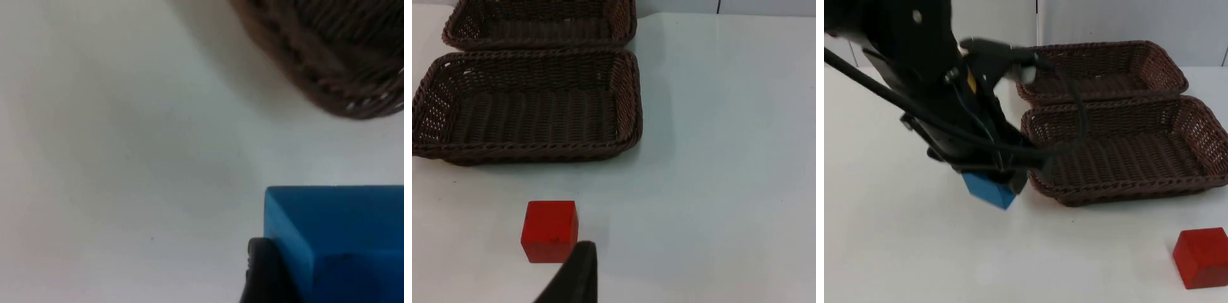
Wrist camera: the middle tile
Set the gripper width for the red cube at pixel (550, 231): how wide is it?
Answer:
Around 5.8 centimeters, I'd say.
